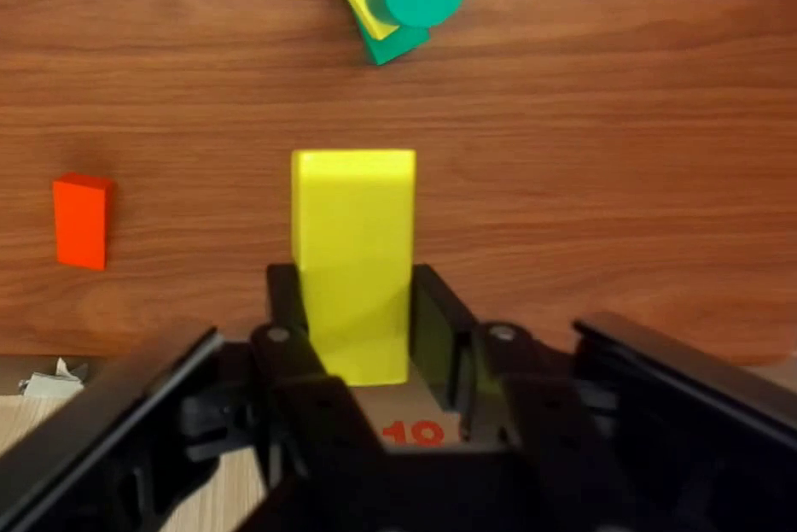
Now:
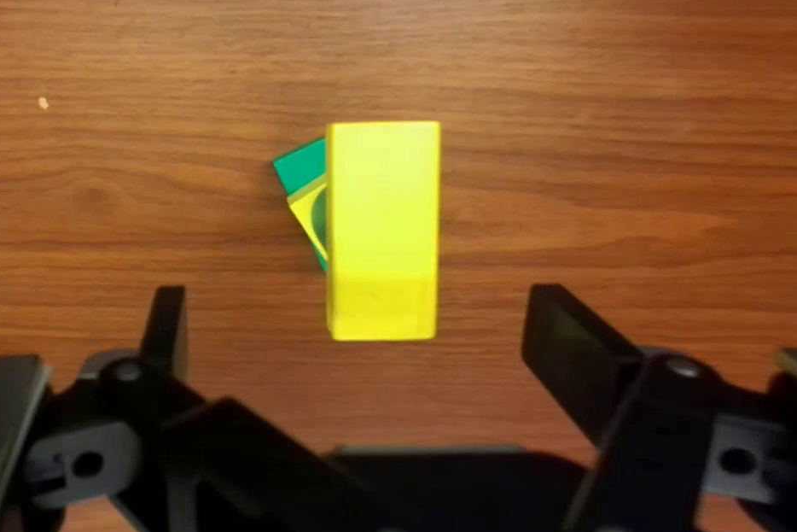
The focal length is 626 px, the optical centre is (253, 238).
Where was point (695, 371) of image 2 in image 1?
on the gripper
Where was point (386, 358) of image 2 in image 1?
[427, 142]
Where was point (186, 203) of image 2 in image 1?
[251, 6]
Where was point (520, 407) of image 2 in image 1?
[545, 184]
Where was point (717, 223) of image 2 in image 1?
[735, 4]
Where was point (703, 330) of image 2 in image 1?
[715, 107]
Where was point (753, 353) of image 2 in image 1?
[760, 129]
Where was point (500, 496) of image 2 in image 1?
on the gripper
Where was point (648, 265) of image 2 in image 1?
[668, 48]
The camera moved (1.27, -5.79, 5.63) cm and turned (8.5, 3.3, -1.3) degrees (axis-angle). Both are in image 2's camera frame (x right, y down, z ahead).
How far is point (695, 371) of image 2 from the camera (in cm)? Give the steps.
Same point in image 1: it moves with the camera, so can't triangulate
Estimated depth: about 11.5 cm
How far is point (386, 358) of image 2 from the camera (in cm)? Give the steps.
Same point in image 1: (427, 142)
Lens distortion: small
Without the rotation = (427, 142) rotated by (-8.5, -3.3, 1.3) degrees = (388, 240)
Parallax in y = 240 - 358 = -118 px
Pixels from centre = 240 - 238 = 2 px
Depth = (focal length * move down - pixels from centre * move ahead) / parallax = (626 * (-5.79) - 2 * 5.63) / (-118) = (-3624.54 - 11.26) / (-118) = -3635.8 / (-118) = 30.8 cm
